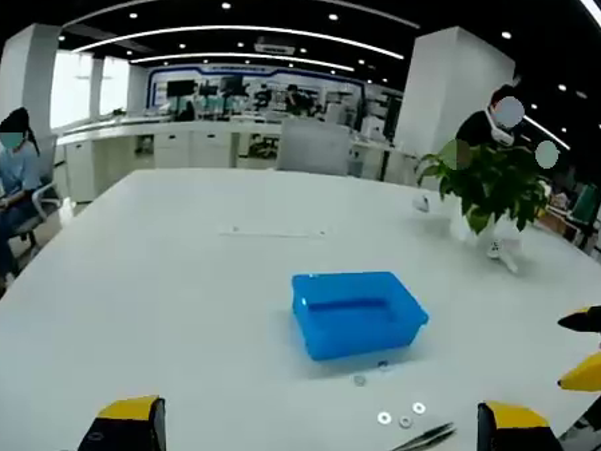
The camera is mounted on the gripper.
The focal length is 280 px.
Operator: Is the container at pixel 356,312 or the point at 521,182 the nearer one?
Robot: the container at pixel 356,312
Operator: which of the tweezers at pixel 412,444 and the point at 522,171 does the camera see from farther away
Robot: the point at 522,171
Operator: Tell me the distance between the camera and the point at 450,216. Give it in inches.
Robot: 38 inches
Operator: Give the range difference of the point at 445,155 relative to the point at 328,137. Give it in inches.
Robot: -38 inches
